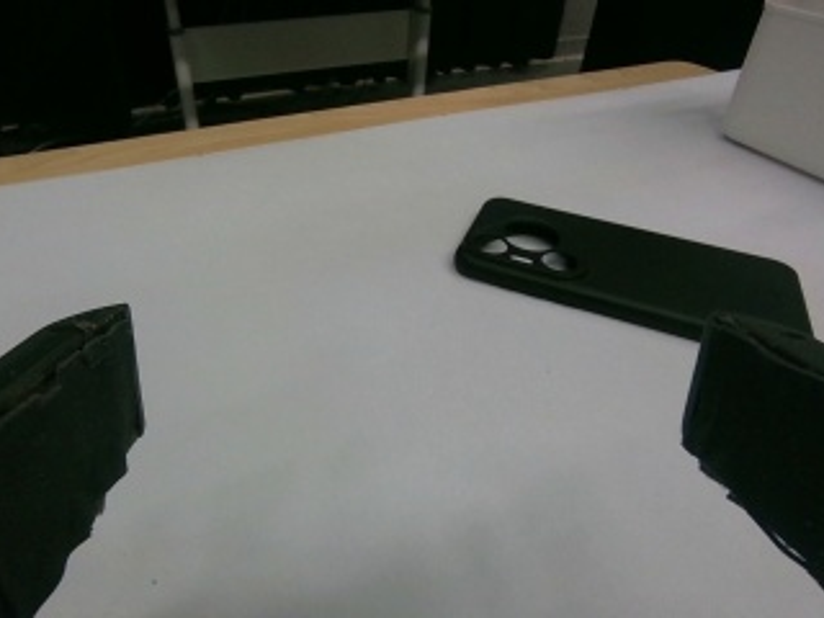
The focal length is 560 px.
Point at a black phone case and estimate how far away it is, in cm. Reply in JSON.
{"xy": [655, 279], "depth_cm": 27.4}
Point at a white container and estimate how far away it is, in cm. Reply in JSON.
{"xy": [817, 109], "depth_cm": 36.9}
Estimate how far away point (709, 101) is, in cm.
50.2
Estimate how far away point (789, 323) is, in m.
0.254
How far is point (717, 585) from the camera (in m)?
0.170
